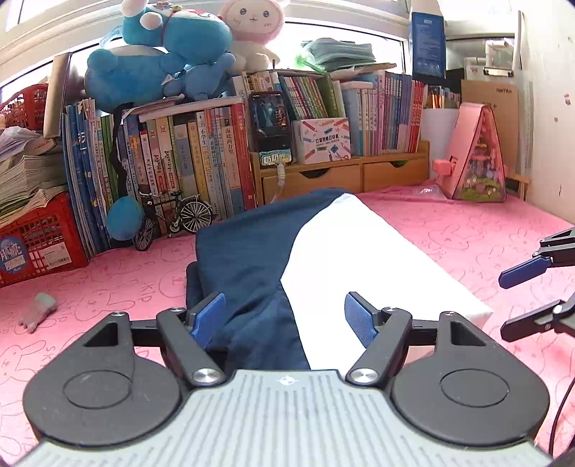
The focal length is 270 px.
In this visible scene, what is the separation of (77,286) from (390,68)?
33.98 inches

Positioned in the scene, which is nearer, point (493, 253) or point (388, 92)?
point (493, 253)

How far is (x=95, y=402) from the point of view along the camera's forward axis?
0.039m

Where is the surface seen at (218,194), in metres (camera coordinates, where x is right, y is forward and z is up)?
(-0.137, 0.524, 0.078)

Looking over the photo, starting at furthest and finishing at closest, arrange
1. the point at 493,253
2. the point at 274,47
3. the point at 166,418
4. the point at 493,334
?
the point at 274,47
the point at 493,253
the point at 493,334
the point at 166,418

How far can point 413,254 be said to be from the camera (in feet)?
0.853

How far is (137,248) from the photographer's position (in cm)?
42.6

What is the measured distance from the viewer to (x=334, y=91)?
56.6 centimetres

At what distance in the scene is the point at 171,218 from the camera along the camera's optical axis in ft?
1.563

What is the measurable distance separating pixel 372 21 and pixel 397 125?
0.398 meters

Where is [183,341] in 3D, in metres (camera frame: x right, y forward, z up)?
(-0.031, 0.073, -0.033)

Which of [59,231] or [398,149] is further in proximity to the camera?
[398,149]

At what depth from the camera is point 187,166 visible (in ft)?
1.604

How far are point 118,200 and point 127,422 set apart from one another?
0.451m

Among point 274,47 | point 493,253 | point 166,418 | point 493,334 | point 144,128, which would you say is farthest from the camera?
point 274,47

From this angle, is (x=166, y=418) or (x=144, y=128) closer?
(x=166, y=418)

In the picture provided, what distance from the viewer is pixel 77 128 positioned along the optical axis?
329 mm

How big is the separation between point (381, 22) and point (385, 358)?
977 mm

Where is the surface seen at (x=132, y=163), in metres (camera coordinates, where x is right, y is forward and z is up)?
(-0.283, 0.421, 0.128)

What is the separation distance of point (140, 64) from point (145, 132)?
0.133 m

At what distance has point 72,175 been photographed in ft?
1.143

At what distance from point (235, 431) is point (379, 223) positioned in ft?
1.018

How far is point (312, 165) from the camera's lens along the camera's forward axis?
54.3cm
